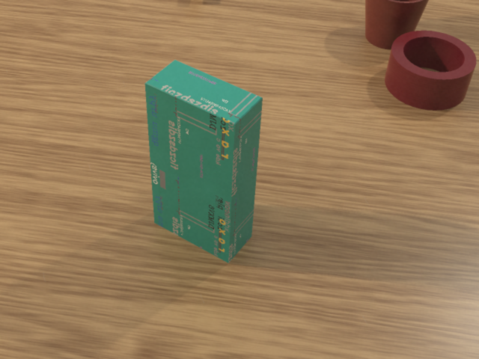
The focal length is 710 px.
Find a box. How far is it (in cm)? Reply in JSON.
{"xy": [203, 157], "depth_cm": 62.3}
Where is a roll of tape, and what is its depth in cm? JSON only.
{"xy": [432, 57], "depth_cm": 93.5}
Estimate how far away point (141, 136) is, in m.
0.829
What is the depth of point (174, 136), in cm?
62.9
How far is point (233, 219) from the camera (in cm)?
66.1
